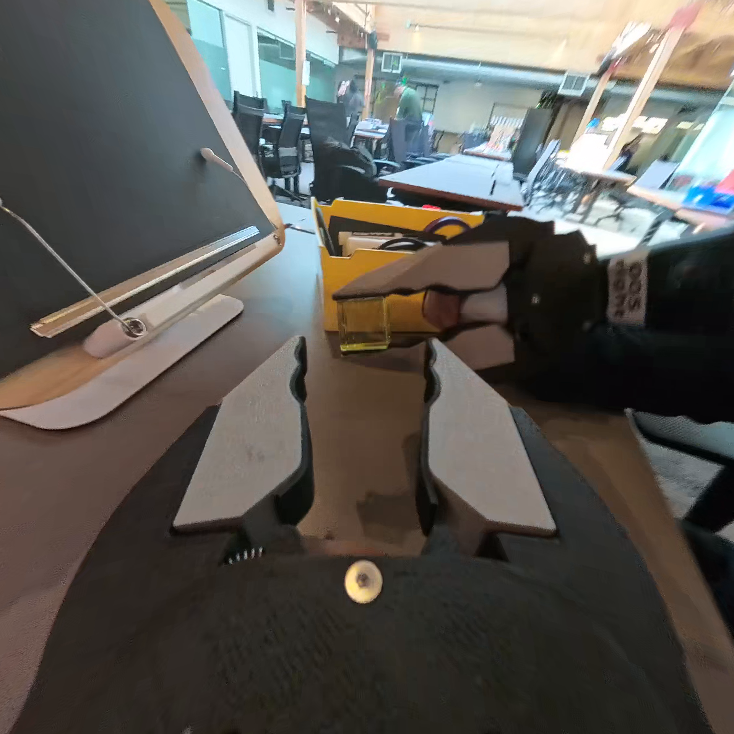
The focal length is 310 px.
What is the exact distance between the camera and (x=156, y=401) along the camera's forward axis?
0.824 ft

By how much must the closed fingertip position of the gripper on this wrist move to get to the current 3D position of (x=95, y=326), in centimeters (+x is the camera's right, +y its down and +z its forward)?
(-15.0, -0.8, 1.8)

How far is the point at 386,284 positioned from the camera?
0.16 meters

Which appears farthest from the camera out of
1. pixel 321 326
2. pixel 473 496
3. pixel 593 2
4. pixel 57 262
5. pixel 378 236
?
pixel 593 2

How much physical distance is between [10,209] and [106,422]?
0.14 meters

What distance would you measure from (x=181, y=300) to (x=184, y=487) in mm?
173

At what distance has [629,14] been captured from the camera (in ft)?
14.35

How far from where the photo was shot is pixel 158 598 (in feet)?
0.17

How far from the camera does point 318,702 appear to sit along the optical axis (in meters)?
0.04

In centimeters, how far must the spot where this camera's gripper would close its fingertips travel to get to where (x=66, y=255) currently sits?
16.8

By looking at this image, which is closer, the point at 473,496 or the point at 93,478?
the point at 473,496

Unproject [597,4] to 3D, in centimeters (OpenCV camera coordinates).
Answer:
(324.7, -510.4, 433.5)

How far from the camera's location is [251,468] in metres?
0.07

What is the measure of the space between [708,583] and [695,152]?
706.0cm

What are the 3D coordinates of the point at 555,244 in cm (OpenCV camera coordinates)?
(10.8, -7.0, 17.6)

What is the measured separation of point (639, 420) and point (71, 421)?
1.984 feet

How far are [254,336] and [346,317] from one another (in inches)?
8.42

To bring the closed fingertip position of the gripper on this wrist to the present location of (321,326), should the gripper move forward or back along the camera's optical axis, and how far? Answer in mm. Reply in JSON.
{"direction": "forward", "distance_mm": 220}

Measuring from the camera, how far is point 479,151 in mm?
4683

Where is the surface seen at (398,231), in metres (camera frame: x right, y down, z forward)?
(0.047, -0.203, 0.461)

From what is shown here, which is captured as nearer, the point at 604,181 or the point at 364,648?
the point at 364,648

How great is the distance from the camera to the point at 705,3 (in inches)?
162.25

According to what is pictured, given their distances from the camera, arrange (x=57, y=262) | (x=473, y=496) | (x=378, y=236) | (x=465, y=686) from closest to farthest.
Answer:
(x=465, y=686)
(x=473, y=496)
(x=57, y=262)
(x=378, y=236)

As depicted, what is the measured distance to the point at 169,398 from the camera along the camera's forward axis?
255mm

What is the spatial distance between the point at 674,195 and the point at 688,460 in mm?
2650

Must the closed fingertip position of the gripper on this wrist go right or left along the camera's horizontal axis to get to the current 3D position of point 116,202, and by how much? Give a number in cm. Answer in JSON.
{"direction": "left", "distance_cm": 15.8}

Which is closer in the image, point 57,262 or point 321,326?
point 57,262
